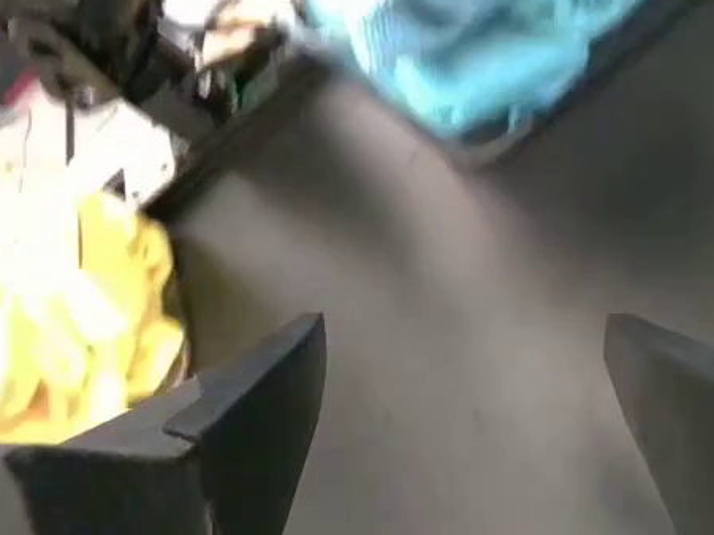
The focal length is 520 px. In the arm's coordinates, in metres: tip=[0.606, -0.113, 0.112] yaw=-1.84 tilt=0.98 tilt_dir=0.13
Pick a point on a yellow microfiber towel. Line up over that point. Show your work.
Yellow microfiber towel: pixel (48, 344)
Where the gripper would land: (590, 428)
Gap right in the picture ≈ -0.248 m
Gap up in the picture ≈ 0.052 m
Picture right, in the arm's axes = (cos(yaw), sin(yaw)) = (cos(-1.84), sin(-1.84)) = (-0.266, -0.964)
Picture up, in the arm's axes = (-sin(yaw), cos(yaw)) = (0.964, -0.266)
Move = gap right · picture right + gap up · picture up = -0.248 · (-0.266, -0.964) + 0.052 · (0.964, -0.266) = (0.116, 0.225) m
Goal = tip + move = (0.606, -0.113) + (0.116, 0.225) = (0.722, 0.112) m
Length of the move = √(0.116² + 0.225²) = 0.253 m
Lined up already (within 0.02 m)? 0.253 ≥ 0.02, so no
